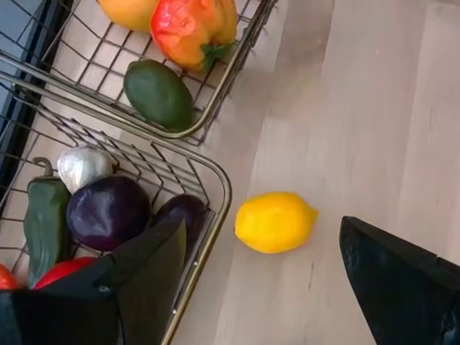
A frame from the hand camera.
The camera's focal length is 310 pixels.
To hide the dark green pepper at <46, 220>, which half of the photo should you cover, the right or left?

Left

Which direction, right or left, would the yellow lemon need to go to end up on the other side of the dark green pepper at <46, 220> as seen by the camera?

Left

